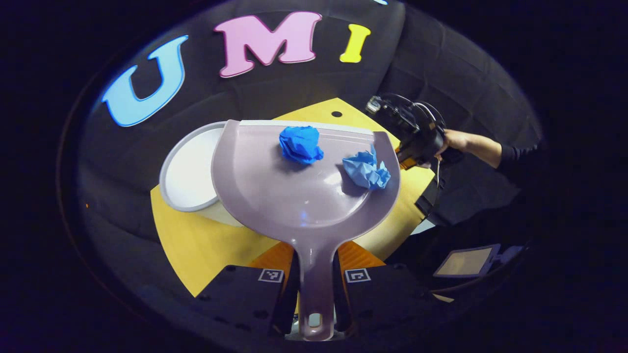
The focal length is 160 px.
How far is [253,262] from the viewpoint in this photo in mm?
87

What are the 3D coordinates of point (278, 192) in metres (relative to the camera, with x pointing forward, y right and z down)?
(0.152, -0.035, 0.015)

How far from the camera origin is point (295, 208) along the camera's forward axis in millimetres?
149

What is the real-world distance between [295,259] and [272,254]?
1.7 cm

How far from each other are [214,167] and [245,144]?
50 millimetres

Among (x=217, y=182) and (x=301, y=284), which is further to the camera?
(x=217, y=182)

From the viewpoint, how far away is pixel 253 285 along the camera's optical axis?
0.189ft

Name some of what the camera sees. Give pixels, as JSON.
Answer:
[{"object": "bin", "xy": [189, 171]}, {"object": "desk", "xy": [196, 245]}]

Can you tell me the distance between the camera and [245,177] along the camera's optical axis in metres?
0.150

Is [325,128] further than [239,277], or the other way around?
[325,128]

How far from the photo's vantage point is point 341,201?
157mm

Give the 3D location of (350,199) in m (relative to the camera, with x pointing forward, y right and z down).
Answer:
(0.159, 0.038, 0.024)

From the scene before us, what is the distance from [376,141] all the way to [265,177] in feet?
0.450

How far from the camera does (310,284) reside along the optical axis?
8.8 centimetres

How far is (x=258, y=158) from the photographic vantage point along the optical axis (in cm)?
15.9

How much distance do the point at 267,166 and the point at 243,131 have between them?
5.8cm

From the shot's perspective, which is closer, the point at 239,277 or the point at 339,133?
the point at 239,277

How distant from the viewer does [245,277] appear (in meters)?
0.063
